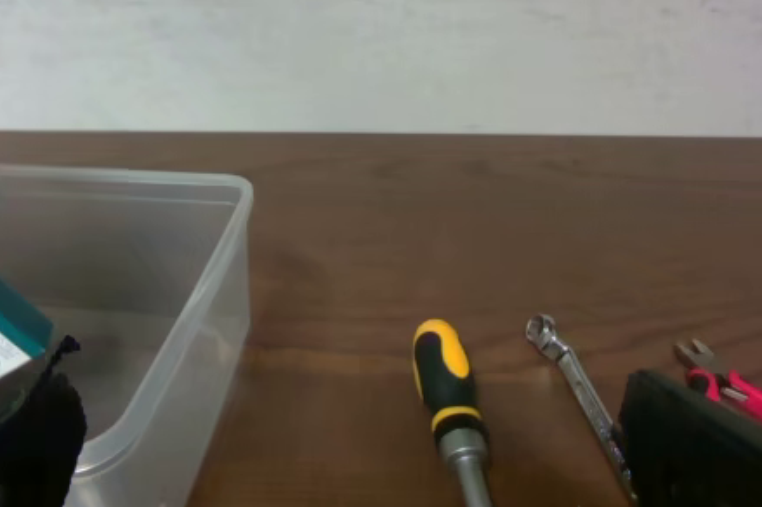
Q: How far across, left or right, is the container at x=113, y=242 from the jaws? Reply in plain English.
A: The horizontal offset in the image from the tool tip to the container at x=113, y=242 is 0.13 m to the left.
Q: Is the metal wrench at x=542, y=334 still farther away than 0.3 m along the line the tool tip is pointing?
A: No.
Q: Whether the screwdriver at x=441, y=363 is to the gripper's right.
A: Yes.
Q: Exercise: find the lateral displacement from the fingertips to the metal wrench at x=542, y=334. Reply in plain English.
A: The lateral move that lines the hand up with the metal wrench at x=542, y=334 is 0.12 m to the right.
Q: From this vantage point, how far off is the container at x=113, y=242? Reply in plain English.
A: The container at x=113, y=242 appears at a camera distance of 0.30 m.
Q: how much further forward from the gripper tips to the screwdriver at x=441, y=363
Reply in plain English.
A: In the pointing direction, the distance still to close between the jaws and the screwdriver at x=441, y=363 is 0.16 m.
